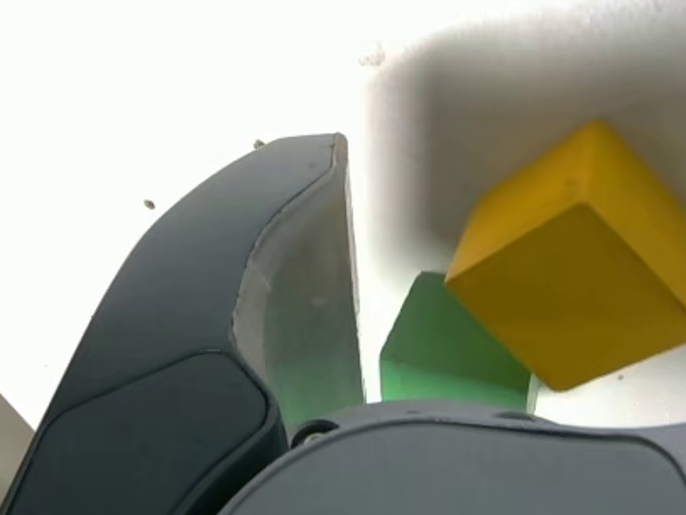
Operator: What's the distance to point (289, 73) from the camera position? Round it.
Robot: The depth is 18 cm.
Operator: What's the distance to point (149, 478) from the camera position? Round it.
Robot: The depth is 6 cm.
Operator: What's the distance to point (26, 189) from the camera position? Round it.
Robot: The depth is 26 cm.
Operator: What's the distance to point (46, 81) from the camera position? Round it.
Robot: The depth is 22 cm.
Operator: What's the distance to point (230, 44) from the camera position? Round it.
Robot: The depth is 18 cm.
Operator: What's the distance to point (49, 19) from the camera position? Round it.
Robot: The depth is 20 cm.
